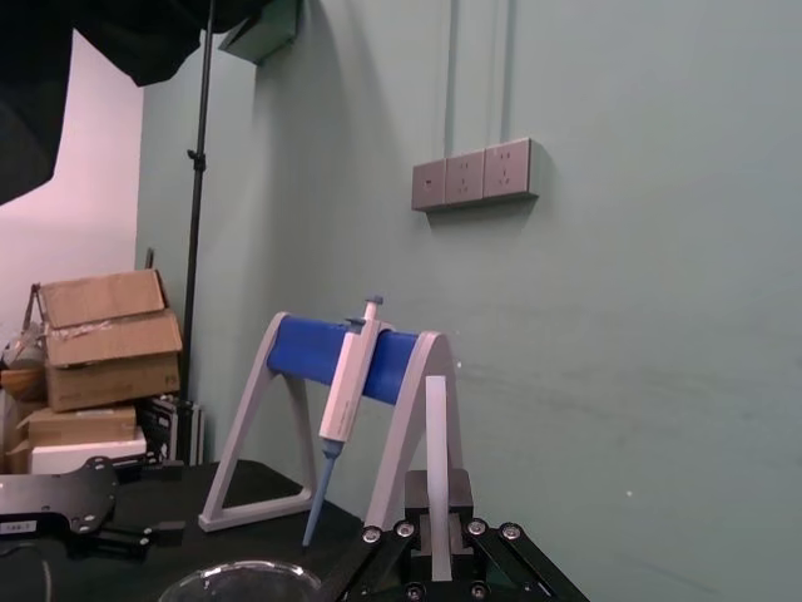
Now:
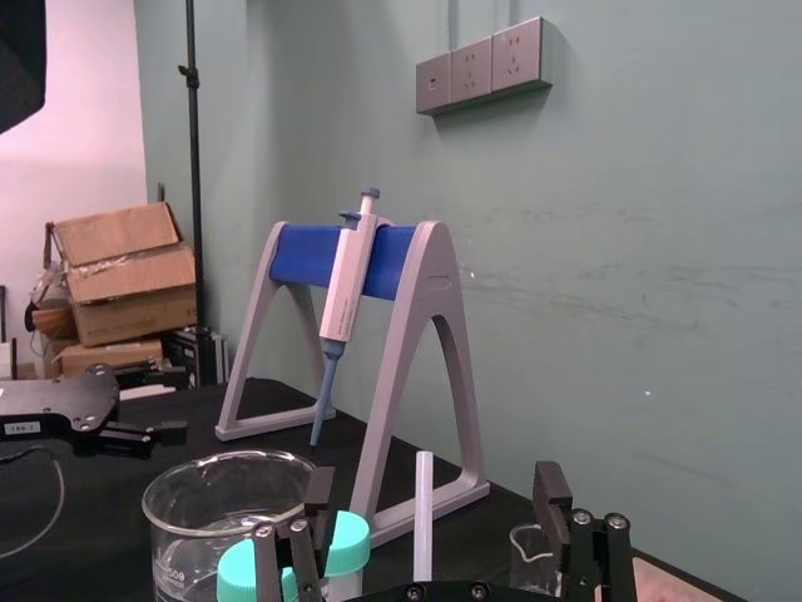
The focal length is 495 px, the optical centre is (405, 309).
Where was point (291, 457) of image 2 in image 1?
[300, 571]
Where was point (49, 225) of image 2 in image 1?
[35, 286]
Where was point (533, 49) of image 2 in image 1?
[522, 165]
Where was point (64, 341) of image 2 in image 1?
[31, 404]
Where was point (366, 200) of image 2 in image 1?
[370, 306]
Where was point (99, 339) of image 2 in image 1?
[71, 404]
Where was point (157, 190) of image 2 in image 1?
[146, 254]
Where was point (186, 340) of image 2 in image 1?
[161, 408]
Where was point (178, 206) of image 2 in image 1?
[167, 273]
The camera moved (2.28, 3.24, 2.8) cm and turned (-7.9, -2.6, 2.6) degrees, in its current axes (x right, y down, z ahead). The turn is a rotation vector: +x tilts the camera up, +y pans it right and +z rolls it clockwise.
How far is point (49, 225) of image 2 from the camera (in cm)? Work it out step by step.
Match in image 1: (35, 286)
Lens distortion: small
Without the rotation = (35, 286) rotated by (7.9, 2.6, -2.6) degrees = (62, 235)
Disparity in x = 62 - 49 = 13 px
Pixels from centre = 62 - 405 = -343 px
Depth = (focal length * move right - pixels from centre * move ahead) / disparity = (495 * 2.28 - (-343) * 2.8) / 13 = (1128.6 - (-960.4)) / 13 = 2089 / 13 = 160.7 cm
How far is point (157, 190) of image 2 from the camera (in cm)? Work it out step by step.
Match in image 1: (146, 254)
Lens distortion: small
Without the rotation = (146, 254) rotated by (7.9, 2.6, -2.6) degrees = (165, 197)
Disparity in x = 165 - 157 = 8 px, too small to triangulate
Depth by eye: about 232.5 cm
